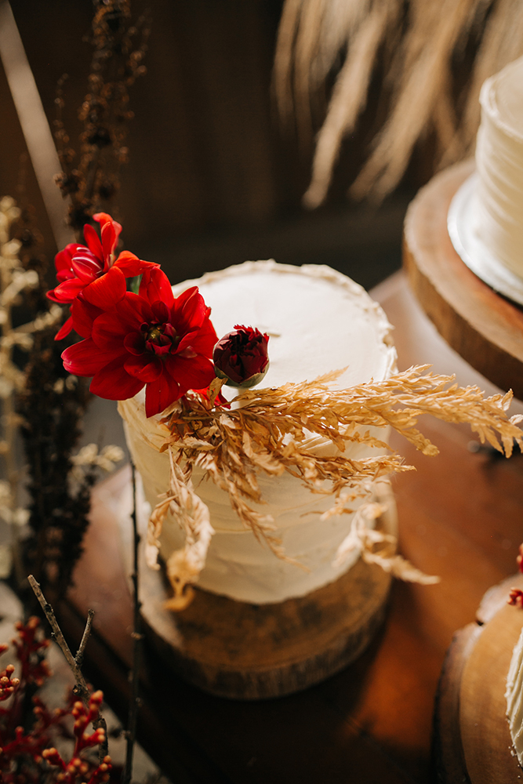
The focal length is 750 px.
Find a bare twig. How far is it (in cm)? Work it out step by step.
Pixel: (71, 659)
Edges: (30, 575), (107, 752)
Size in the image = √((107 - 30)² + (752 - 575)²) = 193 px
Real size ≈ 8.6 cm
Depth = focal length · real size / size in the image = 750 · 8.6 / 193 = 33.4 cm
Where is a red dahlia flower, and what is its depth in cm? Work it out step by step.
Pixel: (148, 346)
Edges: (71, 372), (209, 319)
Size in the image = √((209 - 71)² + (372 - 319)²) = 148 px
Real size ≈ 7.0 cm
Depth = focal length · real size / size in the image = 750 · 7.0 / 148 = 35.5 cm
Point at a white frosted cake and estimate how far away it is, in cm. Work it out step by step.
Pixel: (296, 355)
Edges: (239, 600), (307, 266)
Size in the image = √((307 - 239)² + (600 - 266)²) = 341 px
Real size ≈ 20.8 cm
Depth = focal length · real size / size in the image = 750 · 20.8 / 341 = 45.7 cm
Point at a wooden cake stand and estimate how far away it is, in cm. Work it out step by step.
Pixel: (265, 629)
Edges: (147, 634), (383, 618)
Size in the image = √((383 - 147)² + (634 - 618)²) = 237 px
Real size ≈ 15.8 cm
Depth = focal length · real size / size in the image = 750 · 15.8 / 237 = 50.0 cm
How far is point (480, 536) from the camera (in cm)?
58.6
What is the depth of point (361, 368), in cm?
43.1
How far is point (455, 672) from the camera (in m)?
0.461
